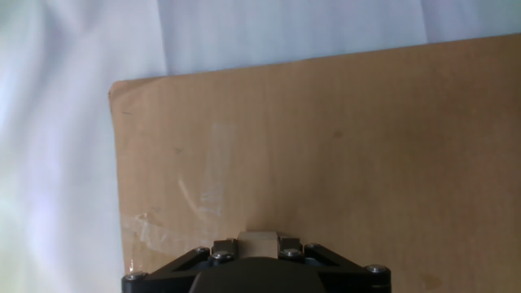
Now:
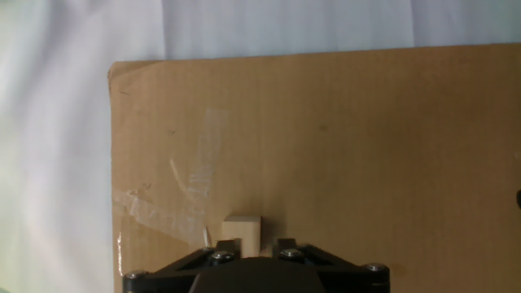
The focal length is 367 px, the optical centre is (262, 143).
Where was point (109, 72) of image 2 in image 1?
[110, 92]
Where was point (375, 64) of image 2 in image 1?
[387, 64]
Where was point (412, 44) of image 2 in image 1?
[425, 41]
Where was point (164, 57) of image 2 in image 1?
[165, 73]
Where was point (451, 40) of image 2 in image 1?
[465, 33]
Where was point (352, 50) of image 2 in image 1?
[361, 51]
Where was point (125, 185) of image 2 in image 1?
[133, 210]
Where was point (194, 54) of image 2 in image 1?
[196, 68]
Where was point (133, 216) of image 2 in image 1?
[144, 242]
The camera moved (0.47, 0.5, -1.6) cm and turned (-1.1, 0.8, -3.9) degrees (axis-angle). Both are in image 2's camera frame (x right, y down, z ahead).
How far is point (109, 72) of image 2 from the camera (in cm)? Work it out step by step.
In image 1: (110, 92)
Lens distortion: small
With the camera's turn undone = (110, 92) rotated by (1.1, -0.8, 3.9) degrees = (108, 74)
Shift in y = 74 − 72 = 2 px, too small to triangulate
Estimated depth ≈ 32.6 cm
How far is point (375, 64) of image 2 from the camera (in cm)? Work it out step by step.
In image 1: (387, 64)
Lens distortion: small
With the camera's turn undone = (387, 64) rotated by (1.1, -0.8, 3.9) degrees = (387, 66)
Shift in x = 387 − 375 = 12 px
Pixels from centre = 387 − 262 = 125 px
Depth = (focal length × move right − pixels from centre × move ahead) / shift = (367 × 0.47 − 125 × (-1.6)) / 12 = (172.49 − (-200)) / 12 = 372.49 / 12 = 31.0 cm
